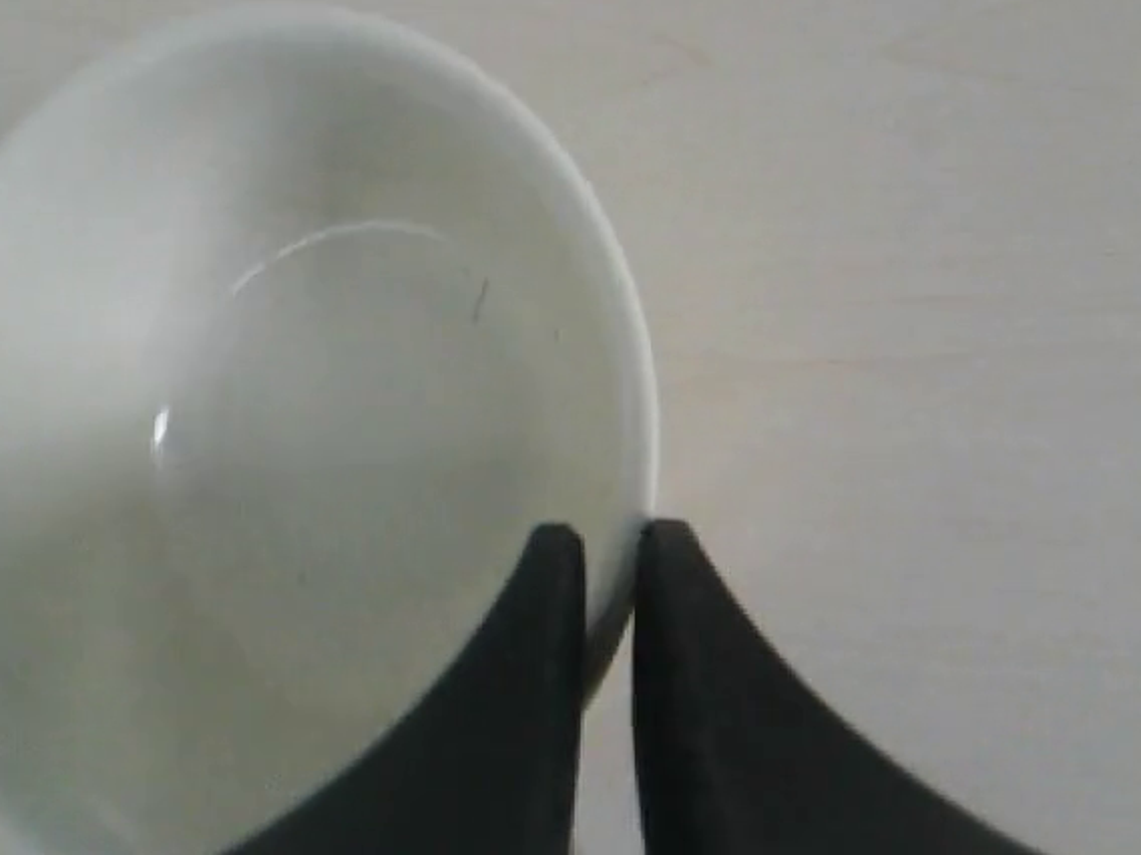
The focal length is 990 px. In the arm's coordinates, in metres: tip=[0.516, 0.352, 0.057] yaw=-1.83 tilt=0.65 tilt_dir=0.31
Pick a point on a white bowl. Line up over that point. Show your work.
White bowl: pixel (318, 434)
Going straight down, the gripper lands at: (723, 574)
Error right in the picture ≈ -0.069 m
Error up in the picture ≈ 0.023 m
Picture right, in the arm's axes = (cos(yaw), sin(yaw)) = (cos(-1.83), sin(-1.83)) = (-0.256, -0.967)
Picture up, in the arm's axes = (-sin(yaw), cos(yaw)) = (0.967, -0.256)
Move = error right × picture right + error up × picture up = -0.069 × (-0.256, -0.967) + 0.023 × (0.967, -0.256) = (0.040, 0.061) m
Goal = tip + move = (0.516, 0.352) + (0.040, 0.061) = (0.556, 0.413) m
Distance to move = √(0.040² + 0.061²) = 0.073 m
Lined up before the move (within 0.02 m)? 0.073 ≥ 0.02, so no
